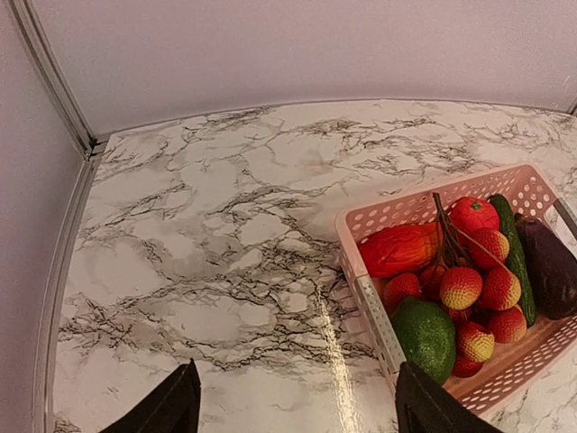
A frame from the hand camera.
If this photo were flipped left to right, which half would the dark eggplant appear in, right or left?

Left

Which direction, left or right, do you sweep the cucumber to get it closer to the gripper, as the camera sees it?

Left

